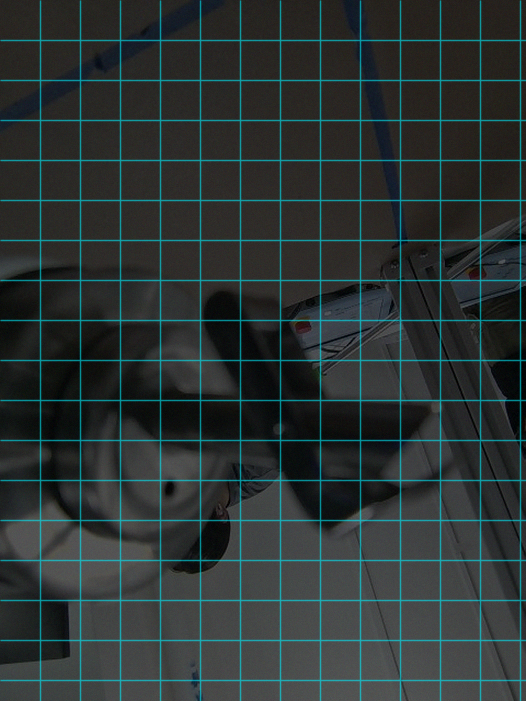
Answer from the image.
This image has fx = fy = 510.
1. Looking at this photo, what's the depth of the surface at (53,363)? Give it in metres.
Estimated at 0.135 m.
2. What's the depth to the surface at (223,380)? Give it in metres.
0.168 m, roughly.
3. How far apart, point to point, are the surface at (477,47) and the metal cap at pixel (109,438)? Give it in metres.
Roughly 0.324 m in a straight line.
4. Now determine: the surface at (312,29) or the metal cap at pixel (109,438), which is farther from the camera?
That would be the surface at (312,29).
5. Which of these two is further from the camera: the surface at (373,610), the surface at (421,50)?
the surface at (373,610)
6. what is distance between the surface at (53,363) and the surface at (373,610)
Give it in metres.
Best guess: 2.512 m.
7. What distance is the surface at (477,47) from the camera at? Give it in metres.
It's roughly 0.310 m from the lens.
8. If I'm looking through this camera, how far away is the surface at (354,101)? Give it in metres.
0.325 m.
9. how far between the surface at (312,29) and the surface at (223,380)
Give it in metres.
Somewhere around 0.210 m.
